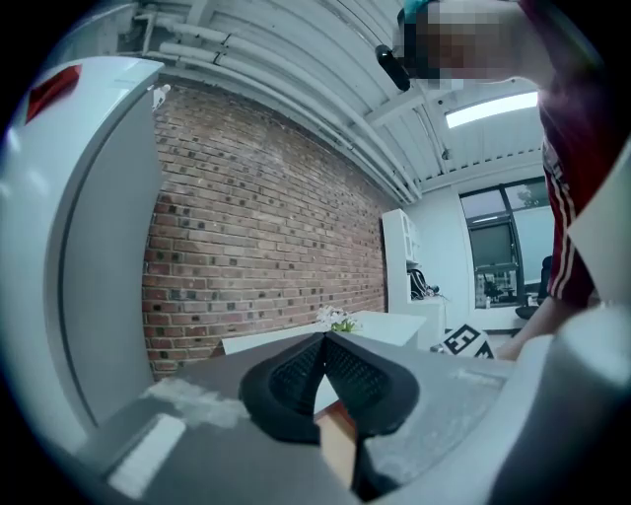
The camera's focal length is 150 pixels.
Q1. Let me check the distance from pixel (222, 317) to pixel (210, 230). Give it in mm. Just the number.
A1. 444

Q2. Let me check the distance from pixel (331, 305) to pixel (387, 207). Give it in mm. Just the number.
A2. 1860

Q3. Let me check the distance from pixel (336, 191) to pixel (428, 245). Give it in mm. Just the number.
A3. 2073

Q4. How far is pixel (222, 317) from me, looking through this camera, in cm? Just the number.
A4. 63.8

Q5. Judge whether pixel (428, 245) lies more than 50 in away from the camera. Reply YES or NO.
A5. YES

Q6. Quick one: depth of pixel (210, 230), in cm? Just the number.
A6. 66.0

